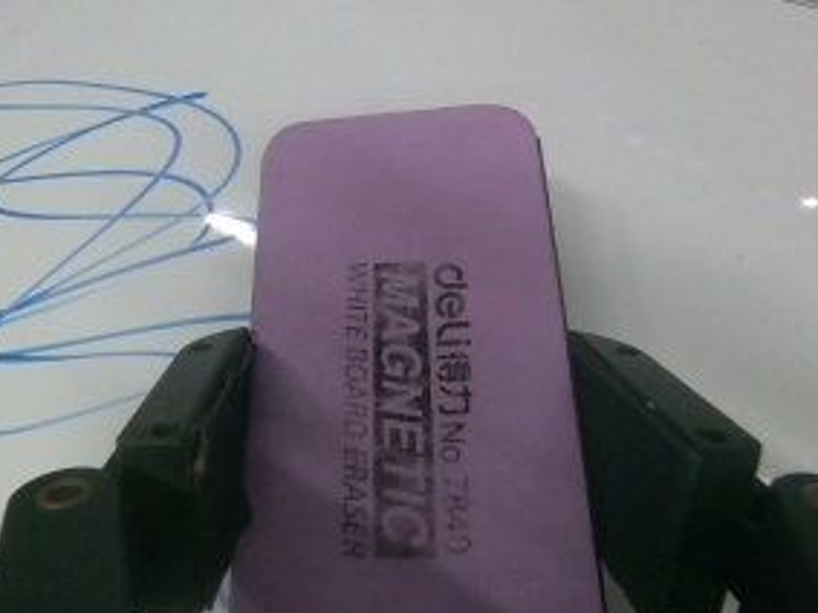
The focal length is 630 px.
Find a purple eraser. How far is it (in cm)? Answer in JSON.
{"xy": [417, 571], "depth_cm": 7.9}
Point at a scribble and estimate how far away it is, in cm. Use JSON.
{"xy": [128, 203], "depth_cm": 15.3}
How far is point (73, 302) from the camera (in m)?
0.144
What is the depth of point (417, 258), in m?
0.094
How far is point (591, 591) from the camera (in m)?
0.076
